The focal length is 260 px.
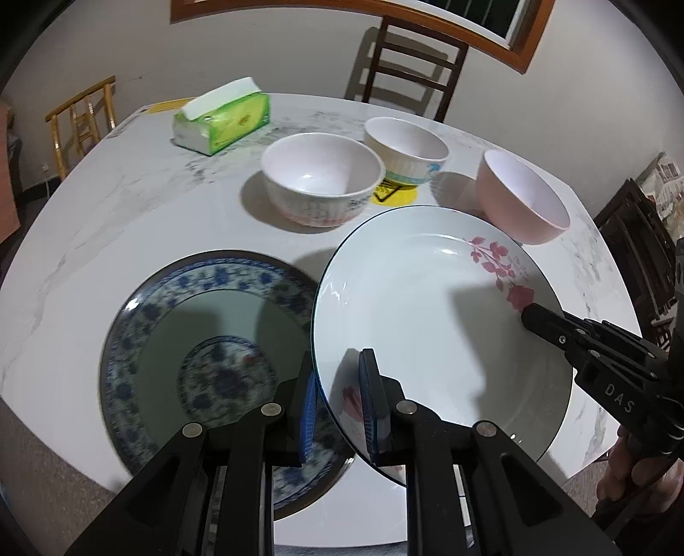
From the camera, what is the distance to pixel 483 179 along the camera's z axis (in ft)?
0.874

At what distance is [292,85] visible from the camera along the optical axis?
837 millimetres

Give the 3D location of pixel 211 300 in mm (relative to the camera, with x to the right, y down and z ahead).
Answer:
(-101, 7, 189)

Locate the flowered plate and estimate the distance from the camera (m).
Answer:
(427,316), 0.152 m

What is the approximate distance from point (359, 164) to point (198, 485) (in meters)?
0.287

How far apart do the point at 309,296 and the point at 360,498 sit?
156 mm

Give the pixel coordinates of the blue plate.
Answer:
(170,324)

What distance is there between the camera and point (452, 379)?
13.9cm

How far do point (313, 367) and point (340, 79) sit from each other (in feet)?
3.809

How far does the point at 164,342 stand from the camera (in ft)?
0.538

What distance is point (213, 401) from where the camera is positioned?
0.508 feet

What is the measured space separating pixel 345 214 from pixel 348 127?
277 millimetres

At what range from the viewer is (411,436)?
0.066m

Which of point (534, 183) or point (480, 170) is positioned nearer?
point (480, 170)

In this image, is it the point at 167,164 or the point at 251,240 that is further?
the point at 167,164

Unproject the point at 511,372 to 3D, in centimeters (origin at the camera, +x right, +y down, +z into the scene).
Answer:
(11.4, 5.5, 14.3)

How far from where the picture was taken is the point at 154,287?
17.1cm

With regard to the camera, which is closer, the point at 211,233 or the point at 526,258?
the point at 526,258

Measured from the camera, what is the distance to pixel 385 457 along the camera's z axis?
0.065 metres
